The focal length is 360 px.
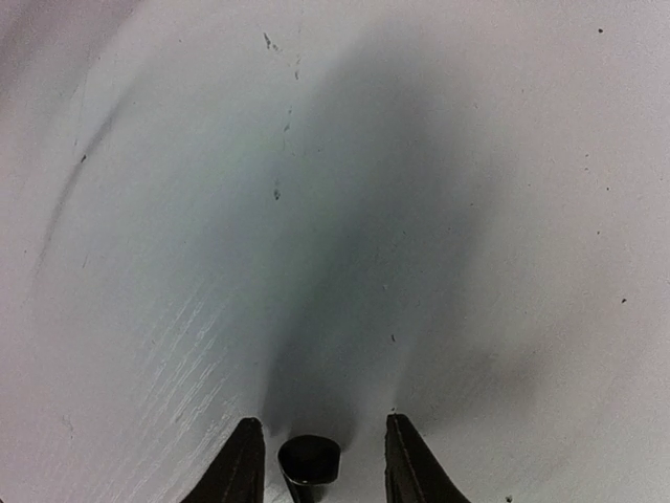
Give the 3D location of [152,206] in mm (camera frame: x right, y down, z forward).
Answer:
(-56, -15, 106)

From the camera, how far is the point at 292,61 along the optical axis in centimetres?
10.4

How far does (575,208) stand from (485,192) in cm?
3.2

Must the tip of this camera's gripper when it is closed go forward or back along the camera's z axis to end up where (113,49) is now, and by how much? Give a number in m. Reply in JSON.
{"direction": "forward", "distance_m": 0.019}

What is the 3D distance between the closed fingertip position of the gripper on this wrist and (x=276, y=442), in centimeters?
1.7

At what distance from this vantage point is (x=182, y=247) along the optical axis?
0.104m

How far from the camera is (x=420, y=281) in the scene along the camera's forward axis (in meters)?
0.097

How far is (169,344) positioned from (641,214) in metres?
0.162

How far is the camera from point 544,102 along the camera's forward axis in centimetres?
9.5

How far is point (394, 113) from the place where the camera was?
10.0 centimetres

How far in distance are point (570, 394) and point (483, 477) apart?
1.49 inches

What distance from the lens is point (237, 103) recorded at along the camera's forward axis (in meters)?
0.105

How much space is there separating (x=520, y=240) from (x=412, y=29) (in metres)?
0.075

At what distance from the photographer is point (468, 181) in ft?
0.317

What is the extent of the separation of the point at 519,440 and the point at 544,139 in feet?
0.309

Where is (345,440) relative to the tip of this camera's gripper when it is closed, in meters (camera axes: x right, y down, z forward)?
(0.006, 0.003, 0.003)

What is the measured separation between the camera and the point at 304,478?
0.088 metres

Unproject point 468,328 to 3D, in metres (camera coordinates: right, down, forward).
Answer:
(0.040, 0.021, 0.095)

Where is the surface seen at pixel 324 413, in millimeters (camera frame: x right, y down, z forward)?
(-1, 47, 97)

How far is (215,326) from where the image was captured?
0.335ft

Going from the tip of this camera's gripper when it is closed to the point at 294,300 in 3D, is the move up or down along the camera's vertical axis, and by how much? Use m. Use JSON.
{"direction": "up", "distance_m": 0.039}

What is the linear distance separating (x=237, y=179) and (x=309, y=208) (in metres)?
0.024
